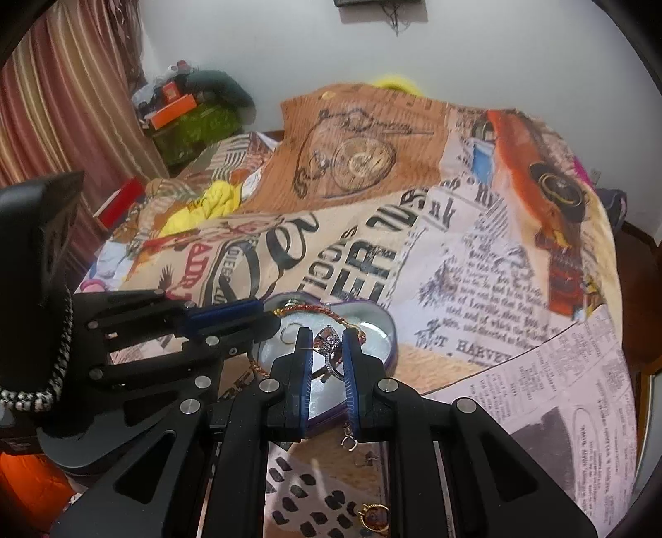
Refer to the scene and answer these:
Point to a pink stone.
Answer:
(329, 337)

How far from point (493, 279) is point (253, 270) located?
24.2cm

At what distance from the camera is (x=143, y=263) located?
314 mm

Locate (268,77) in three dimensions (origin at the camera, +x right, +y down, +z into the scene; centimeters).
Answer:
(-32.1, -116.8, 116.6)

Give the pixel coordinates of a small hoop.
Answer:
[350, 443]

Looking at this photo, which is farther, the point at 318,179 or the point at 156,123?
the point at 156,123

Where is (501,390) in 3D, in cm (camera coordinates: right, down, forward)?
(12.7, 8.3, 13.5)

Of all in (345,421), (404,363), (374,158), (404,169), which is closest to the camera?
(345,421)

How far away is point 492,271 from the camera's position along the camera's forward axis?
7.74 inches

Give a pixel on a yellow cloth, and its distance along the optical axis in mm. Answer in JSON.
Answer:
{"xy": [211, 203], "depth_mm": 526}

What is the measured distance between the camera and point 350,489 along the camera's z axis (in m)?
0.114

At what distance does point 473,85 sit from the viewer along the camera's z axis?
80.4 cm

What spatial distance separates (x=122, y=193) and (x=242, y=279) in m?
1.091

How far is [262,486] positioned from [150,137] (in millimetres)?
1893

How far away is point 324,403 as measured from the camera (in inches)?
5.13

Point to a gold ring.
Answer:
(375, 515)

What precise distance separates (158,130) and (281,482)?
1.730 metres

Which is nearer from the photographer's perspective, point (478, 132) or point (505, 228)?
point (505, 228)

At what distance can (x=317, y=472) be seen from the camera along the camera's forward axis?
0.124 m

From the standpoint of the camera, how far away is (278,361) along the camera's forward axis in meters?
0.096

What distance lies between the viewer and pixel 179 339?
224 millimetres
